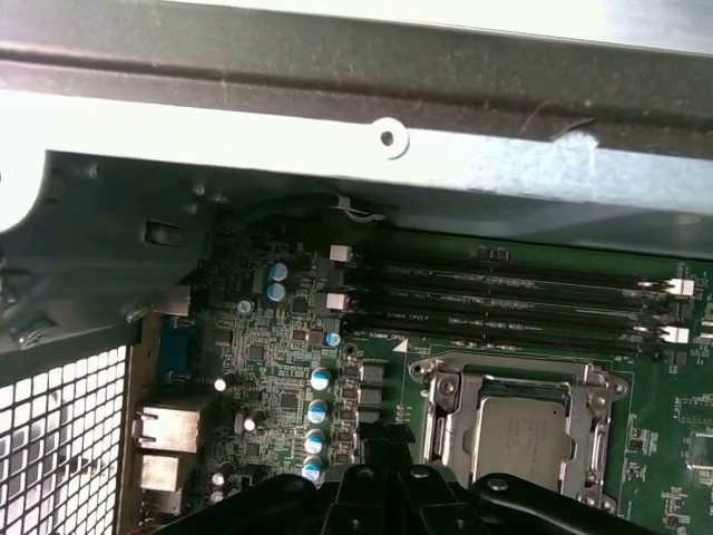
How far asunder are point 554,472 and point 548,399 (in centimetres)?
3.2

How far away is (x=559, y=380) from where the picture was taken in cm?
20.2

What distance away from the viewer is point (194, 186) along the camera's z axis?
0.428 feet

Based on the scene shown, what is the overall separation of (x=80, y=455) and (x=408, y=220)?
150mm

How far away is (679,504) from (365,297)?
0.177 m

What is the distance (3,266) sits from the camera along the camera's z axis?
0.070 m

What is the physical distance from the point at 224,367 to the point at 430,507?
135mm

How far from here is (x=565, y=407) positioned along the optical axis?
0.198 metres

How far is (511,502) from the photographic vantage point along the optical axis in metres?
0.098

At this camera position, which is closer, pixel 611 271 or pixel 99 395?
pixel 99 395

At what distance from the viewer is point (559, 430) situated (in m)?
0.196

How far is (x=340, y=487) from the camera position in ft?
0.325

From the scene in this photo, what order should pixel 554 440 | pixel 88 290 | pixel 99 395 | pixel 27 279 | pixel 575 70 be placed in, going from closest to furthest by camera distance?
pixel 575 70, pixel 27 279, pixel 88 290, pixel 99 395, pixel 554 440

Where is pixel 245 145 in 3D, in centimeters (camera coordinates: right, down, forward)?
(-1.3, -1.6, 5.3)

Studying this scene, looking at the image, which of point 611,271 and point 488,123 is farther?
point 611,271

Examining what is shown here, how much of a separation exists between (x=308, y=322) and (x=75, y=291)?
0.114m

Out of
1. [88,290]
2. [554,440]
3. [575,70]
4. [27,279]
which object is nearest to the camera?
[575,70]

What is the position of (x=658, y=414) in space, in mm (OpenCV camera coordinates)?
(142, 66, 204)

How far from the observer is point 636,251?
7.82 inches

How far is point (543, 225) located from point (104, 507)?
0.190 metres

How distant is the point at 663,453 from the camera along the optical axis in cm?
20.5

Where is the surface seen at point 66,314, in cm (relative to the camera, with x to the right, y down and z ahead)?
(-6.6, 0.9, 9.9)

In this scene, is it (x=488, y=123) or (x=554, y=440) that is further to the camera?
(x=554, y=440)
